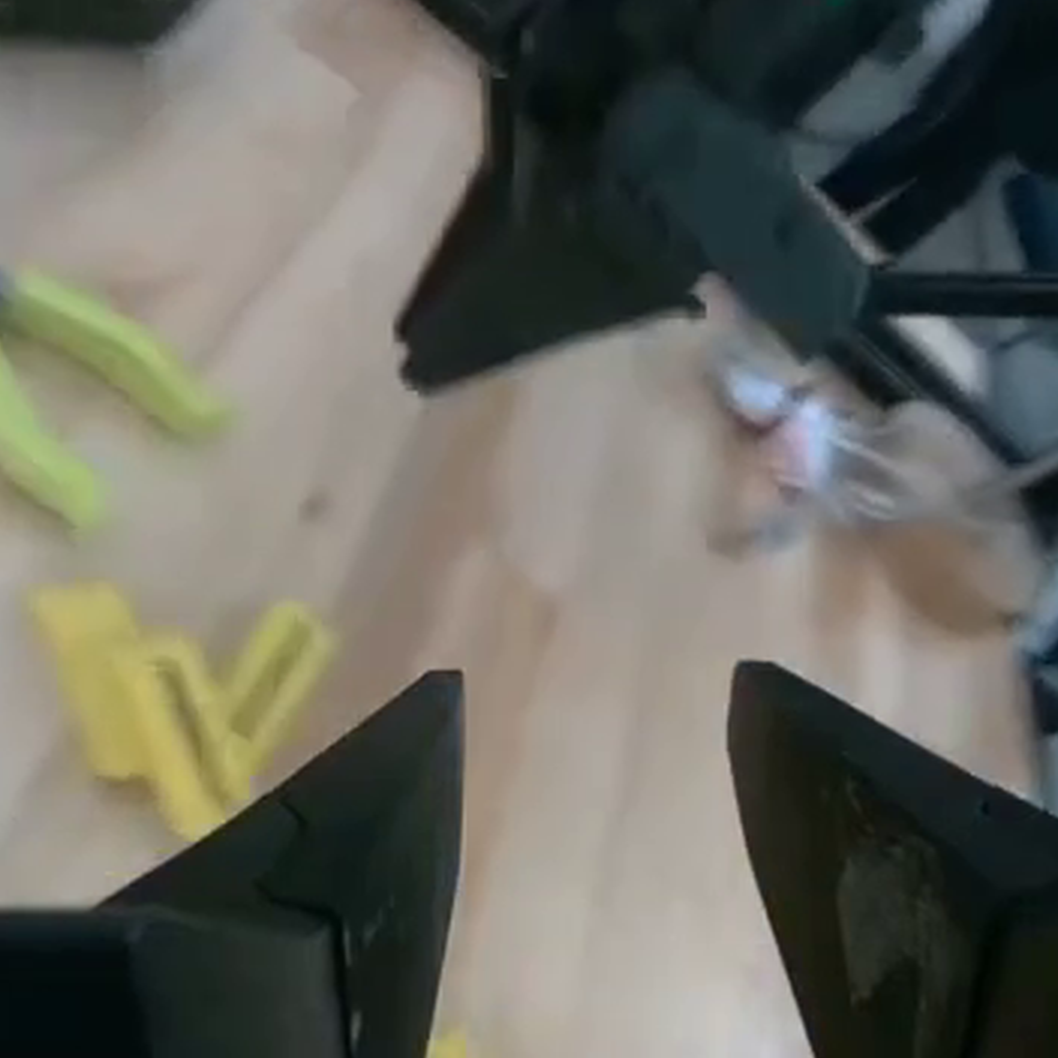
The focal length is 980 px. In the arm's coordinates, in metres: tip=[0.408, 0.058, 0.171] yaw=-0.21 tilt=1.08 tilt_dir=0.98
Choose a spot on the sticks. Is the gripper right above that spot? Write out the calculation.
Sticks: at (172, 731)
Where the gripper would land: (130, 975)
Offset right in the picture ≈ -0.008 m (measured in the arm's xy plane; from this camera angle, the point appears right of the landing spot)
Offset up in the picture ≈ 0.052 m
Picture right, in the arm's axes = (cos(yaw), sin(yaw)) = (cos(-0.21), sin(-0.21)) = (0.978, -0.208)
Picture up, in the arm's axes = (-sin(yaw), cos(yaw)) = (0.208, 0.978)
Move = offset right · picture right + offset up · picture up = -0.008 · (0.978, -0.208) + 0.052 · (0.208, 0.978) = (0.003, 0.053) m
Target = tip + move = (0.408, 0.058) + (0.003, 0.053) = (0.411, 0.111) m
Length of the move = √(0.003² + 0.053²) = 0.053 m
Lined up (within 0.02 m)? 0.053 ≥ 0.02, so no
